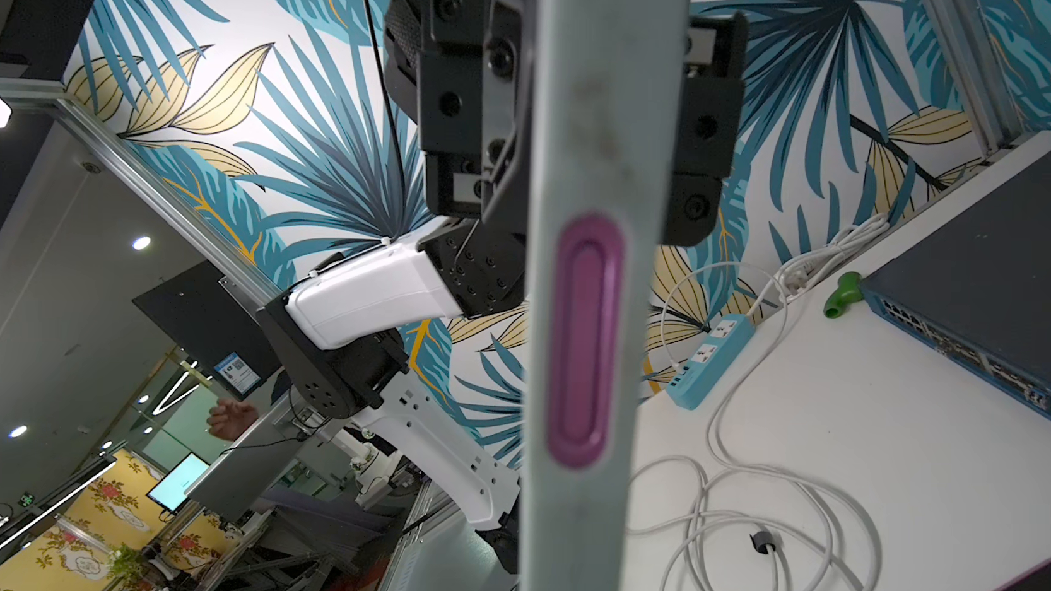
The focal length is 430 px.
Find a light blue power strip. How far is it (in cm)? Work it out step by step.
Location: (708, 363)
Endpoints: (676, 403), (744, 315)
Apparent size = sqrt((744 - 676)^2 + (403 - 315)^2) = 111 px
Real size: about 16.4 cm
Depth = focal length * real size / apparent size = 430 * 16.4 / 111 = 63.5 cm
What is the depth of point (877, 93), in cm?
59.3
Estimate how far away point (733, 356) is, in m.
0.65
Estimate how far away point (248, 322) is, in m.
0.84
